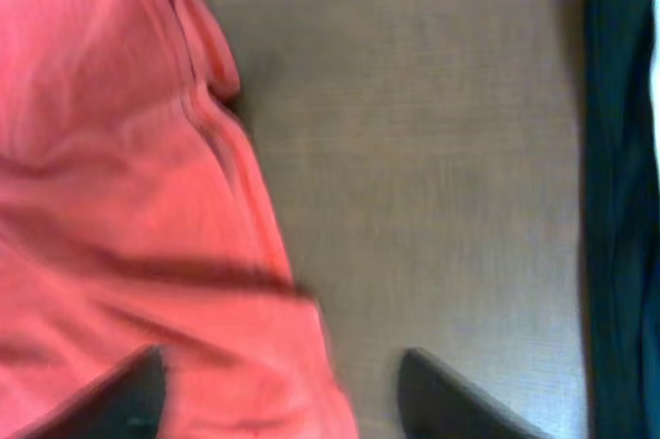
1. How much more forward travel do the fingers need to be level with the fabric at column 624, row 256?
about 7.9 cm
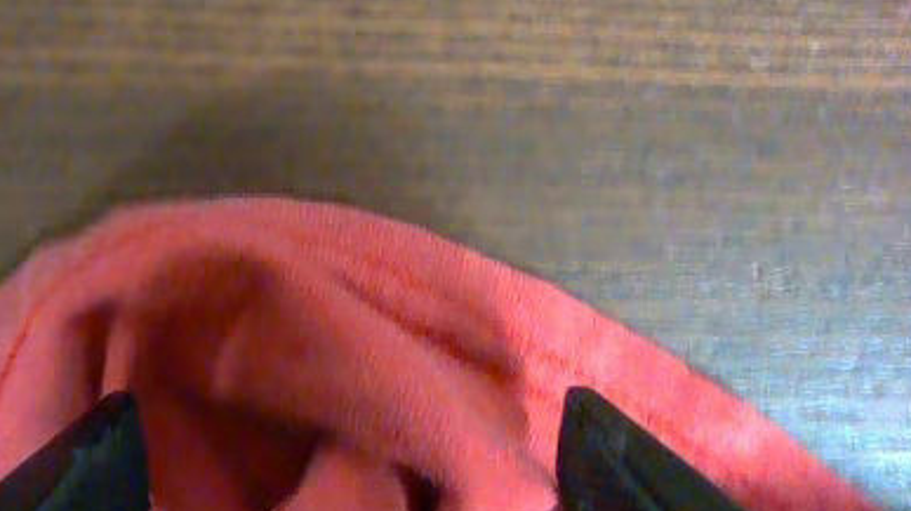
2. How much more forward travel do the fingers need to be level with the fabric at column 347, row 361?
about 1.0 cm
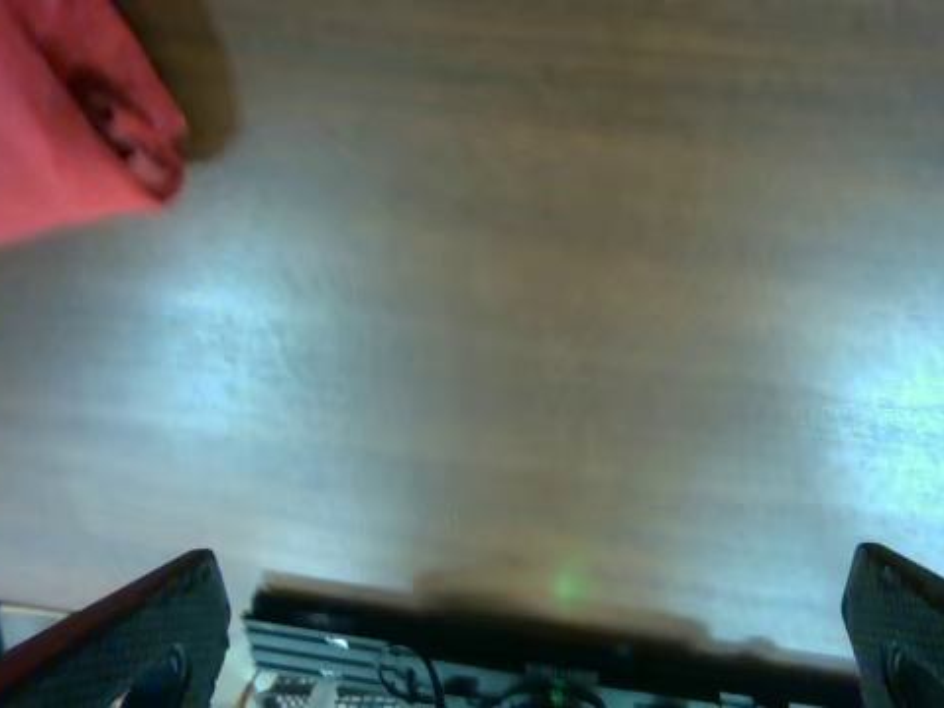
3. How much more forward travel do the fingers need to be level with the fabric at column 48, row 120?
about 14.1 cm
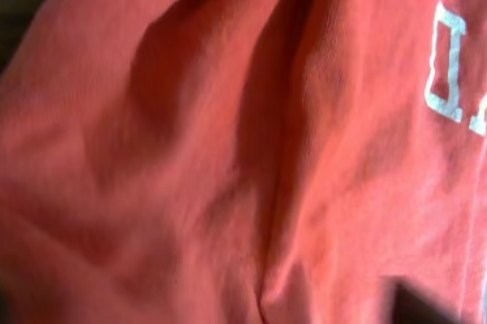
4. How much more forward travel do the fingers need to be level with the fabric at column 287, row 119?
about 4.5 cm
